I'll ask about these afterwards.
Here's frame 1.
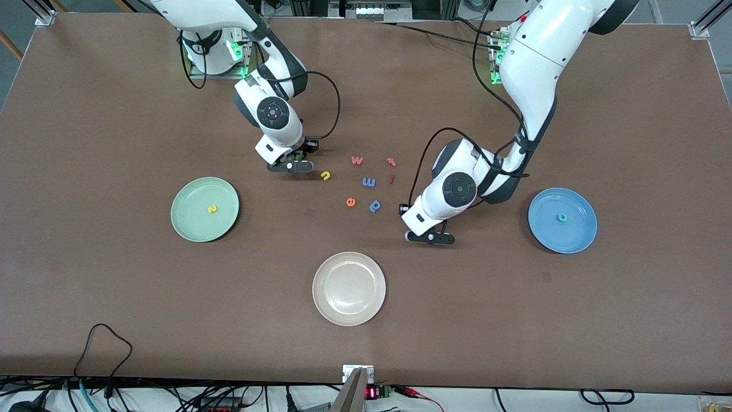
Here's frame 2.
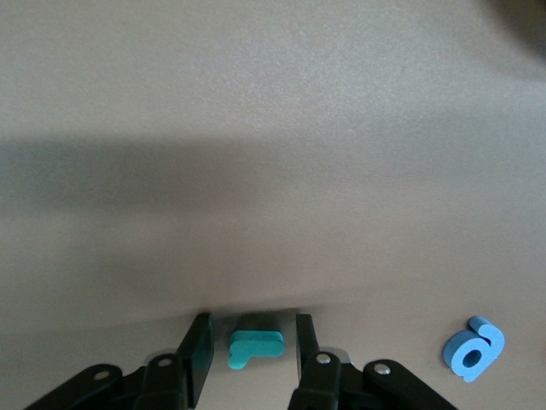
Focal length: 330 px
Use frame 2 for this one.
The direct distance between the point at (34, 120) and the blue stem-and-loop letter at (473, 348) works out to 0.232 m.
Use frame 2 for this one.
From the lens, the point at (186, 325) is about 0.156 m away.
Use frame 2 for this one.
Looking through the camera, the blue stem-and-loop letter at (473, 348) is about 0.175 m away.
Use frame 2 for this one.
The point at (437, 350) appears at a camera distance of 0.182 m.
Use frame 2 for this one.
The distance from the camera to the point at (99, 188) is 0.135 m.
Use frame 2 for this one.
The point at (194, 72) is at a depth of 0.129 m.
